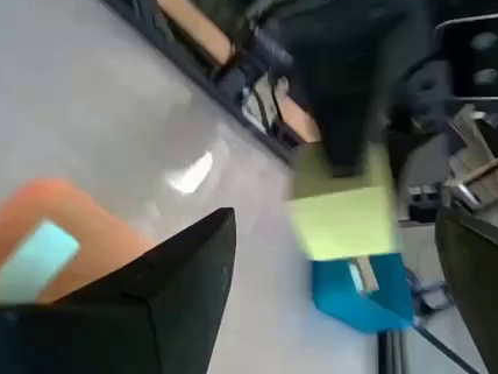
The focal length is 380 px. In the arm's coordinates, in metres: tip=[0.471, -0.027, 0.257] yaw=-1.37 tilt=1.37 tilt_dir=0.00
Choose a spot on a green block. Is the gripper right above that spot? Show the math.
Green block: at (343, 218)
Going straight down, the gripper lands: below the picture
Error right in the picture ≈ 0.007 m
Error up in the picture ≈ 0.008 m
Picture right, in the arm's axes = (cos(yaw), sin(yaw)) = (cos(-1.37), sin(-1.37)) = (0.199, -0.980)
Picture up, in the arm's axes = (-sin(yaw), cos(yaw)) = (0.980, 0.199)
Move = error right × picture right + error up × picture up = 0.007 × (0.199, -0.980) + 0.008 × (0.980, 0.199) = (0.009, -0.005) m
Goal = tip + move = (0.471, -0.027) + (0.009, -0.005) = (0.480, -0.032) m
Length of the move = √(0.009² + (-0.005)²) = 0.010 m
Lined up (within 0.02 m)? 0.010 < 0.02, so yes
